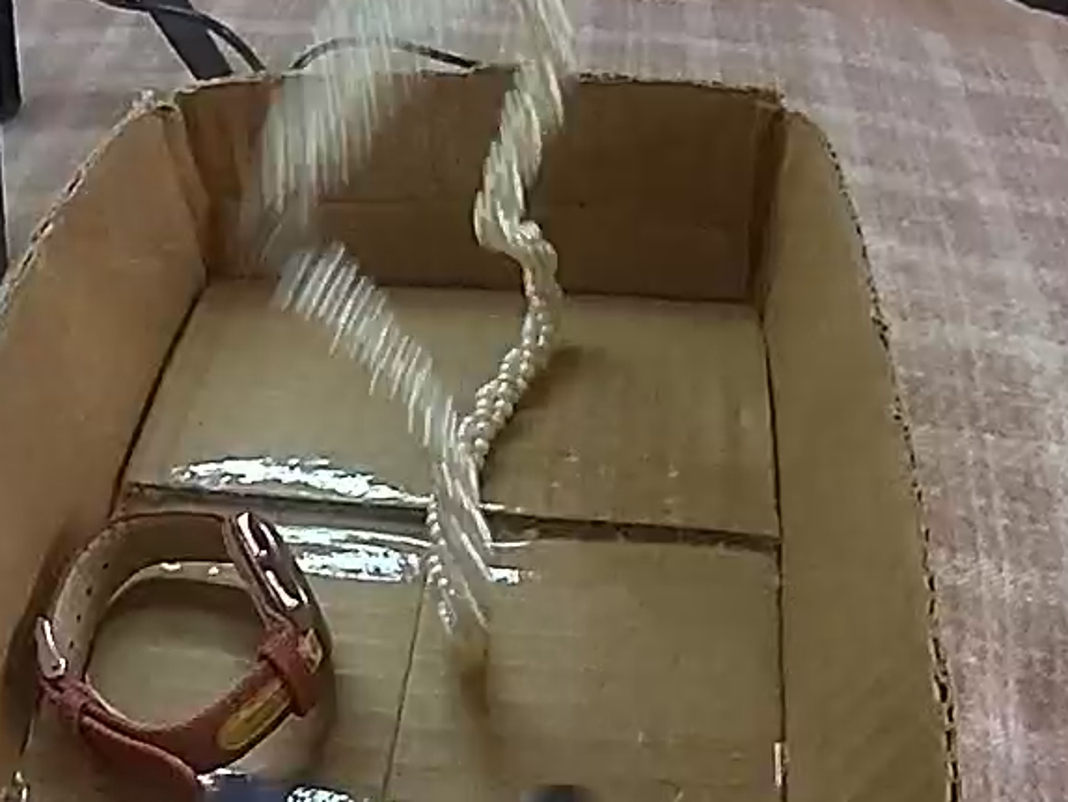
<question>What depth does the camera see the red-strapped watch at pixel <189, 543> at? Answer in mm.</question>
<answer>248 mm from the camera.</answer>
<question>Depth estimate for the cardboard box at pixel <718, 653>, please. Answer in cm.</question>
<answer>It's roughly 22.8 cm from the lens.</answer>
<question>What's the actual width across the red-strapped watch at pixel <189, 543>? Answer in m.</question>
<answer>The red-strapped watch at pixel <189, 543>: about 0.055 m.</answer>
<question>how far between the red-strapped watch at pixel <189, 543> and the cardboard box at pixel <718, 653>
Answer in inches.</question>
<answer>Around 4.5 in, point to point.</answer>
